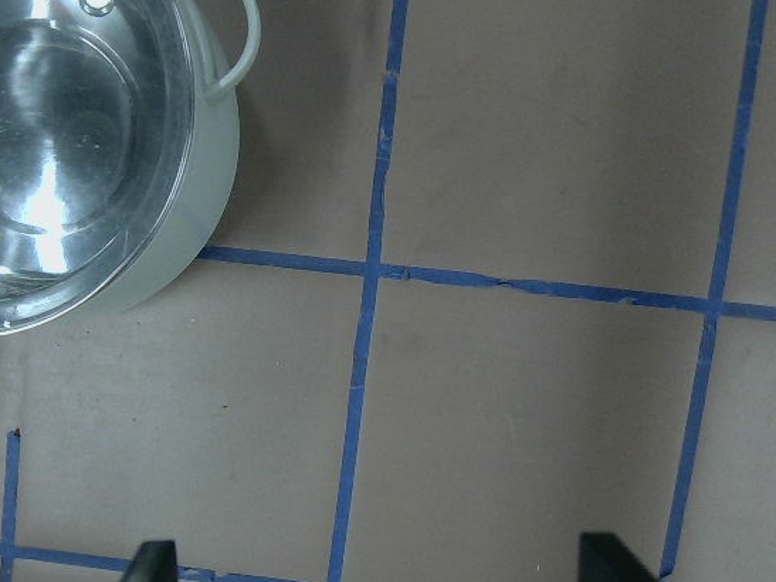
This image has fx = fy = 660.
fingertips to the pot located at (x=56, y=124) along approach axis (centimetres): 26.2
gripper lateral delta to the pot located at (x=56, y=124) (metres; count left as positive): 0.178
